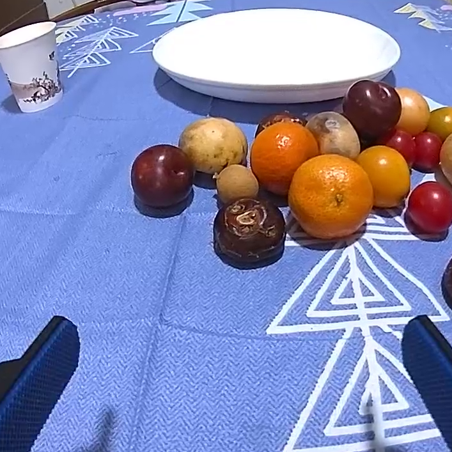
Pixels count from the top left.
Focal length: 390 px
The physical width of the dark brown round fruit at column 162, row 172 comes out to 0.038 m.
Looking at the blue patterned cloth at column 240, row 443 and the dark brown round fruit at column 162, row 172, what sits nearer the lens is the blue patterned cloth.
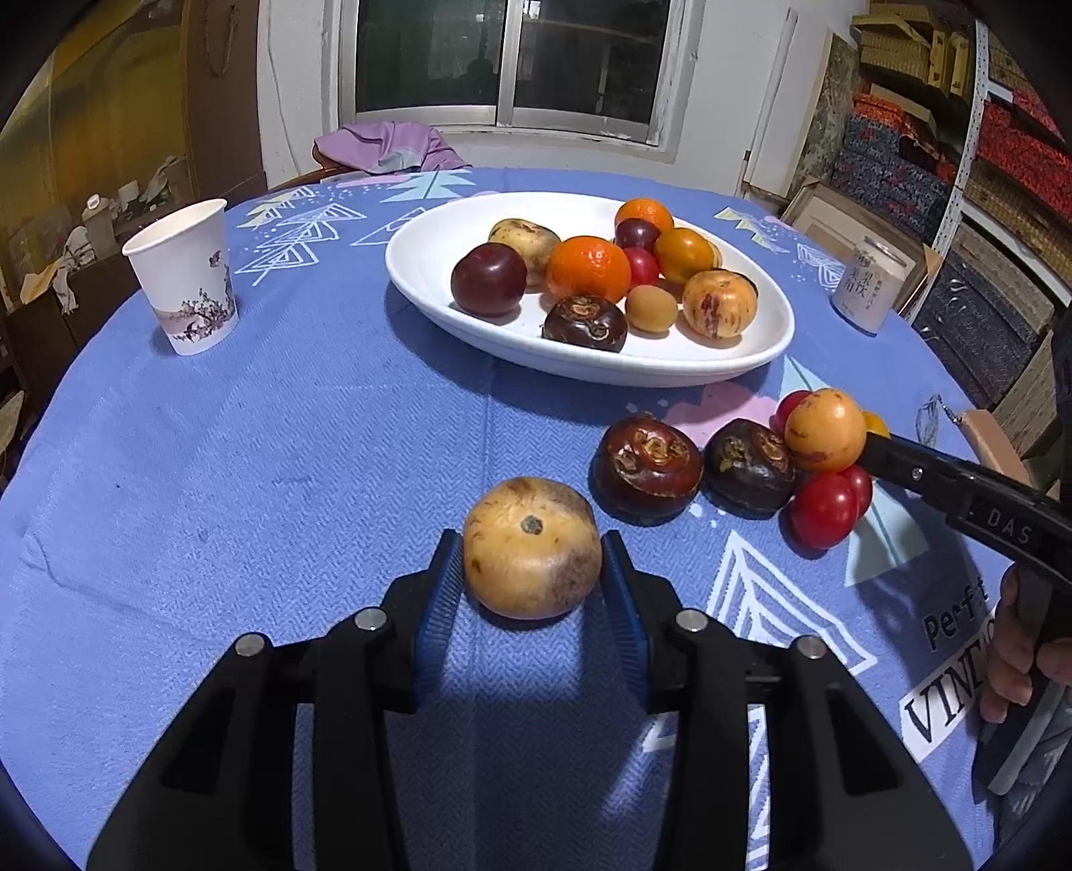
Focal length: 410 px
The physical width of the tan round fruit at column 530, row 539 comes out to 0.039 m.
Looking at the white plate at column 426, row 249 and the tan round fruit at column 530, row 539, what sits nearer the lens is the tan round fruit.
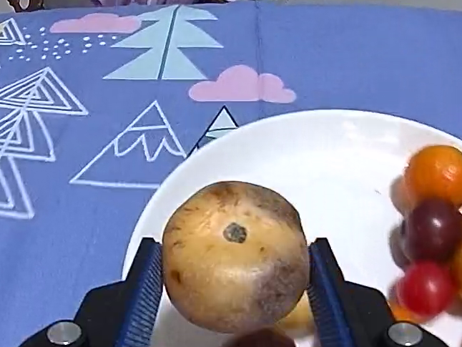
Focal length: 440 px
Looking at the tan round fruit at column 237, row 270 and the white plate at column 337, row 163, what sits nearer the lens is the tan round fruit.
